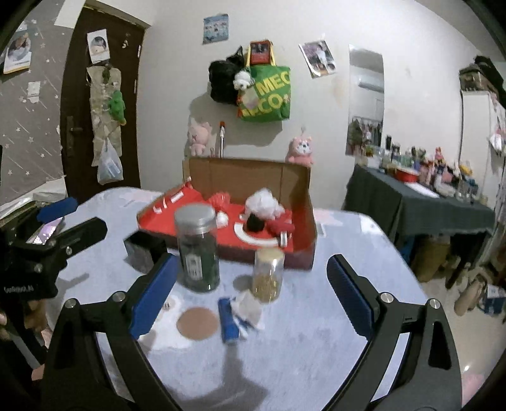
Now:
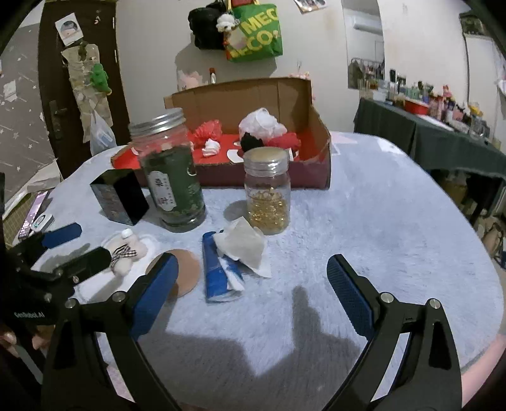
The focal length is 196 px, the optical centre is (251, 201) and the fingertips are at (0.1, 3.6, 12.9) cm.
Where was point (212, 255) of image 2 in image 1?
[227, 315]
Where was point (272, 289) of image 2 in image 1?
[265, 338]
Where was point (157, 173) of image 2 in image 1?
[193, 256]
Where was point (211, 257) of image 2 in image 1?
[227, 316]
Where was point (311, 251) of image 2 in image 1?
[292, 316]
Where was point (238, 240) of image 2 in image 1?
[246, 306]
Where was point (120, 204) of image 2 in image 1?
[151, 263]
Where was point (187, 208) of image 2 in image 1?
[209, 280]
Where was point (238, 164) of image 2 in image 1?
[247, 249]
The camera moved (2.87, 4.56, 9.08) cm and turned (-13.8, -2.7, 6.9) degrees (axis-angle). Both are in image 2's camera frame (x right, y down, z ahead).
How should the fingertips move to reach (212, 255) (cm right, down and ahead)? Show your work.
In image 1: (227, 315)
Lens distortion: large, but it mostly cancels out here
Without the rotation = (227, 315) rotated by (13.8, 2.7, -6.9) degrees = (248, 260)
Disparity in x = 248 - 212 = 36 px
Pixels from centre = 248 - 251 = -3 px
Depth = (focal length * move right - pixels from centre * move ahead) / disparity = (196 * 2.87 - (-3) * 9.08) / 36 = (562.52 - (-27.24)) / 36 = 589.76 / 36 = 16.4 cm
Right of the camera ~ -3.4 cm
Down from the camera ~ 4.7 cm
Offset = (right, down, depth) - fingertips = (-3.4, 4.7, 16.4) - (0.1, 3.6, 12.9) = (-3.5, 1.1, 3.5) cm
Between the fingers? no
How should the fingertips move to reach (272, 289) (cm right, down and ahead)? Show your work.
In image 1: (265, 338)
Lens distortion: too large to triangulate
Estimated depth ~ 14.3 cm
Right of the camera ~ 1.7 cm
Down from the camera ~ 7.0 cm
Offset = (right, down, depth) - fingertips = (1.7, 7.0, 14.3) - (0.1, 3.6, 12.9) = (1.6, 3.4, 1.4) cm
Between the fingers? no
